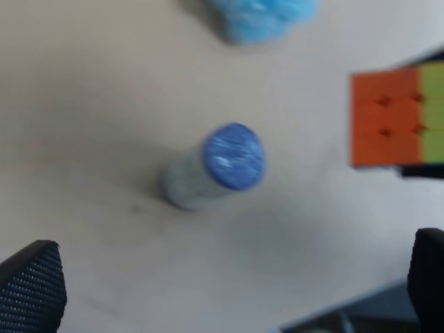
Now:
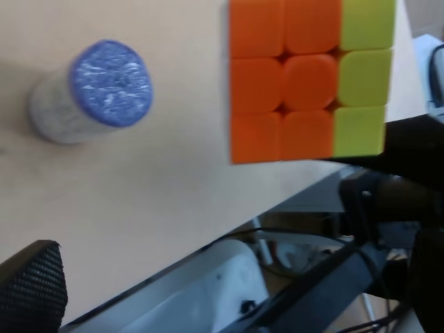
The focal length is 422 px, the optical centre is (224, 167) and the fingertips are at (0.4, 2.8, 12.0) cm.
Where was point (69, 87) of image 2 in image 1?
[201, 157]
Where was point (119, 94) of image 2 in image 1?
[239, 164]
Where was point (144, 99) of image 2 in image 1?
[257, 170]
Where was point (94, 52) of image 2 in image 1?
[224, 131]
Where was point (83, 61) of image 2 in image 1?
[215, 137]
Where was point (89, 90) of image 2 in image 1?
[216, 159]
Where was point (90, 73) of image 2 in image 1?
[219, 146]
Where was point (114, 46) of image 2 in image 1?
[239, 127]
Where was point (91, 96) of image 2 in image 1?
[218, 164]
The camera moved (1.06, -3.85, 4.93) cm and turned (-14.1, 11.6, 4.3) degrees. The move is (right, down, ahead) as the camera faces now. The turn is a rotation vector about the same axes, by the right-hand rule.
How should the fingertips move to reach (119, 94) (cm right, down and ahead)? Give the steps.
In image 1: (239, 164)
Lens distortion: small
Without the rotation = (239, 164) rotated by (14.1, -11.6, -4.3) degrees = (147, 59)
Shift in y = 59 - 94 = -35 px
Pixels from centre = 59 - 167 = -108 px
Depth = (focal length * move down - pixels from centre * move ahead) / shift = (422 * (-3.85) - (-108) * 4.93) / (-35) = (-1624.7 - (-532.44)) / (-35) = -1092.26 / (-35) = 31.2 cm
Right of the camera: about -7.6 cm
Down from the camera: about -5.3 cm
Offset = (right, down, depth) - fingertips = (-7.6, -5.3, 31.2) - (0.4, 2.8, 12.0) = (-8.0, -8.1, 19.2) cm
Between the fingers? no
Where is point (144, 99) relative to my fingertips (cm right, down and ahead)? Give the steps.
In image 1: (257, 170)
Lens distortion: small
Without the rotation = (257, 170) rotated by (14.1, -11.6, -4.3) degrees = (167, 64)
Shift in y = 64 - 99 = -35 px
Pixels from centre = 64 - 167 = -103 px
Depth = (focal length * move down - pixels from centre * move ahead) / shift = (422 * (-3.85) - (-103) * 4.93) / (-35) = (-1624.7 - (-507.79)) / (-35) = -1116.91 / (-35) = 31.9 cm
Right of the camera = (x - centre x) * depth / focal length = (144 - 224) * 31.9 / 422 = -6.0 cm
Down from the camera = (y - centre y) * depth / focal length = (99 - 167) * 31.9 / 422 = -5.1 cm
Offset = (right, down, depth) - fingertips = (-6.0, -5.1, 31.9) - (0.4, 2.8, 12.0) = (-6.4, -7.9, 19.9) cm
Between the fingers? no
